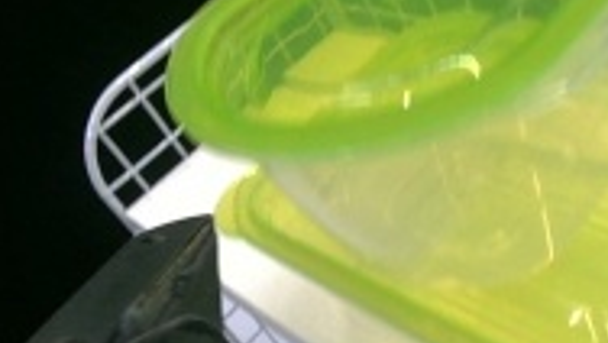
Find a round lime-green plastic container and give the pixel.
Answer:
(444,40)

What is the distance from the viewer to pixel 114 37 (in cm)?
119.1

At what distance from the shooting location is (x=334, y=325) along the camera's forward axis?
0.23 m

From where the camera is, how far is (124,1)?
1184 millimetres

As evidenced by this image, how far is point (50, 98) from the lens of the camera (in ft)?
3.82

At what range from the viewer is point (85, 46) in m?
1.17

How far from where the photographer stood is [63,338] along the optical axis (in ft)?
0.23

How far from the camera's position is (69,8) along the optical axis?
1.14 meters

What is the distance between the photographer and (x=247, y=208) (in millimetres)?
212
